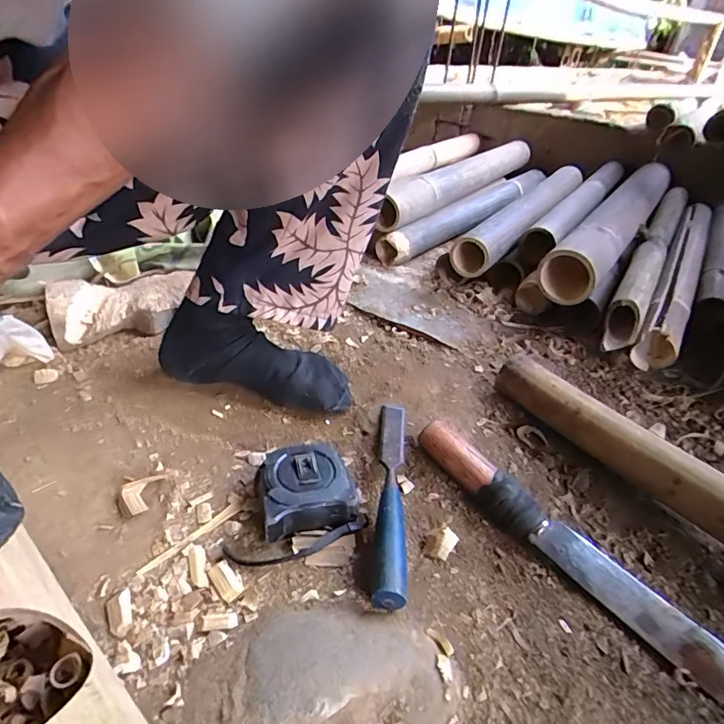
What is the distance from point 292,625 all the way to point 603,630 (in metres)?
0.24

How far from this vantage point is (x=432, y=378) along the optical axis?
578mm

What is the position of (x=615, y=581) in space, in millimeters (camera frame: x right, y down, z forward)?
(210, 182, 385)

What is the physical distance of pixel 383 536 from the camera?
0.38 m

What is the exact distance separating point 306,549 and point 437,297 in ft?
1.57

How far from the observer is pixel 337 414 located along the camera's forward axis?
0.53 meters

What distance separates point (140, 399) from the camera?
527 mm

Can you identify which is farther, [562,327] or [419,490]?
[562,327]

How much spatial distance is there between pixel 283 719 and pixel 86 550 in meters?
0.21

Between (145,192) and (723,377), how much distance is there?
26.68 inches

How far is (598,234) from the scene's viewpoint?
67.7 cm

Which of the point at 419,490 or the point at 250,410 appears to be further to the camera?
the point at 250,410

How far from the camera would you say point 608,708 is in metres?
0.32

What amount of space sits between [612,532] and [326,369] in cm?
34.0

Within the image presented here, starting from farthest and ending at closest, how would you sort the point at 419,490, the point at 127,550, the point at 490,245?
the point at 490,245 > the point at 419,490 > the point at 127,550

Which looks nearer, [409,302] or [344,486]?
[344,486]

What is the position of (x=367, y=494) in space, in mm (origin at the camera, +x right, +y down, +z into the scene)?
(6, 128, 449)

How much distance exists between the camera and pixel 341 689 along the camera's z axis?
29.7 centimetres

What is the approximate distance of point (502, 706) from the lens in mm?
315

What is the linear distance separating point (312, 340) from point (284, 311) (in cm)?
14.6

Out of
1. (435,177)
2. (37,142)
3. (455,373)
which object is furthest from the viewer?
(435,177)

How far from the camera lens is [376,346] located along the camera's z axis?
2.113ft

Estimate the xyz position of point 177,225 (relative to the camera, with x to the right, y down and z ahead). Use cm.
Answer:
(-17.6, -12.9, 44.2)
